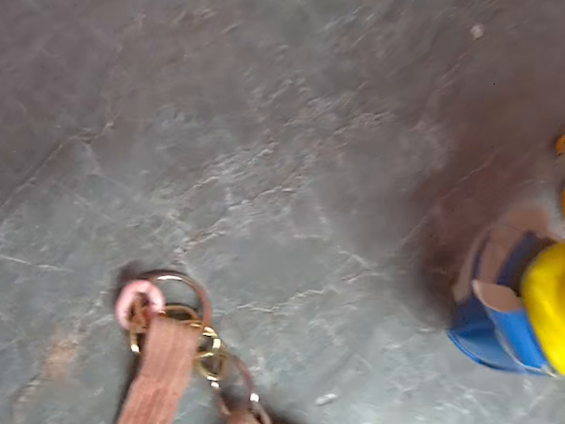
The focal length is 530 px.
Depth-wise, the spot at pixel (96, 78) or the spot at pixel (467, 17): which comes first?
The spot at pixel (96, 78)

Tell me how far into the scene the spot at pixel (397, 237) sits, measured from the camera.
281 millimeters

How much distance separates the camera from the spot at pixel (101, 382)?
231 millimeters

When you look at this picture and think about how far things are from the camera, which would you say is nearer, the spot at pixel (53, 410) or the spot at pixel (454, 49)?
The spot at pixel (53, 410)

